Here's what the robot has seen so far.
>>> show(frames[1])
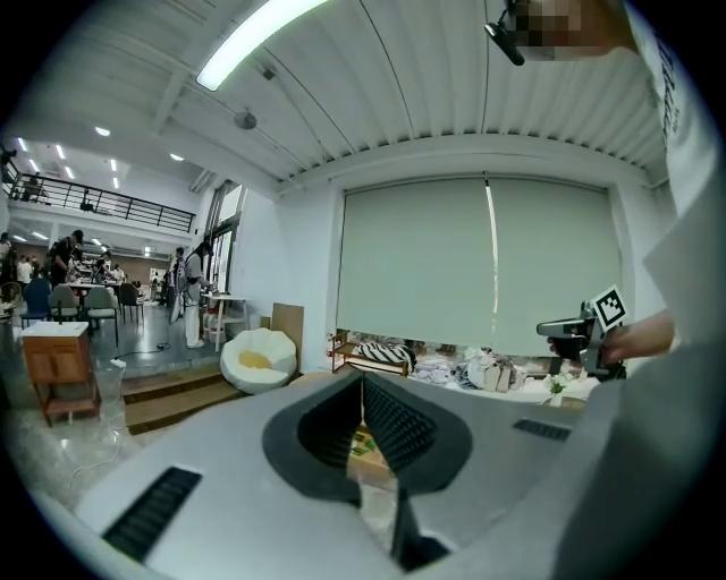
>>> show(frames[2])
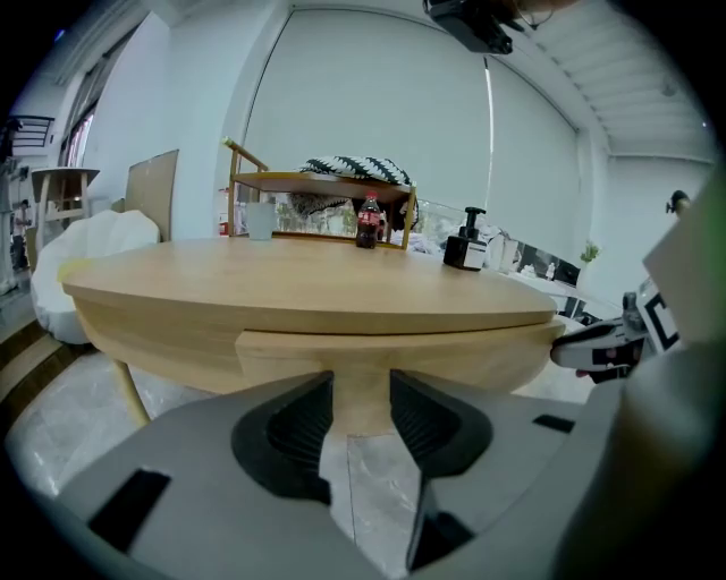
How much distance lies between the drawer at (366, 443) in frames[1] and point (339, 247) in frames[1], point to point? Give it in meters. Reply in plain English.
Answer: Roughly 2.00 m in a straight line.
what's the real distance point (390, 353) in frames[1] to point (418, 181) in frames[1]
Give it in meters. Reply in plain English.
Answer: Around 1.91 m, point to point.
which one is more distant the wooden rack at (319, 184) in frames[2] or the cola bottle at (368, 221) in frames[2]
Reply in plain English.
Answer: The farther one is the wooden rack.
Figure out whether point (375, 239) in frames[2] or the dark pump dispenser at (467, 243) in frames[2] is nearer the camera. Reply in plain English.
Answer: The dark pump dispenser at (467, 243) in frames[2] is closer to the camera.
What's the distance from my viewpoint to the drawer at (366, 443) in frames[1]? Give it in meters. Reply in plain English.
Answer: 0.80 m or so.
